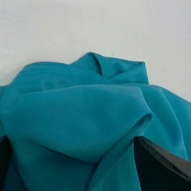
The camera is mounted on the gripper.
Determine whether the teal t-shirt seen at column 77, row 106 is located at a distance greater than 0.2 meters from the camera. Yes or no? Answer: No.
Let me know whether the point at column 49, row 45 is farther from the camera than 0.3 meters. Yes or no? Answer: No.
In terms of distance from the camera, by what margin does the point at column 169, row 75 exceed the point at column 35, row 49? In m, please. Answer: 0.074 meters.
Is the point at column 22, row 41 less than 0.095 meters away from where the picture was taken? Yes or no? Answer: No.
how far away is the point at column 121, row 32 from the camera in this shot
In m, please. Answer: 0.249 meters.
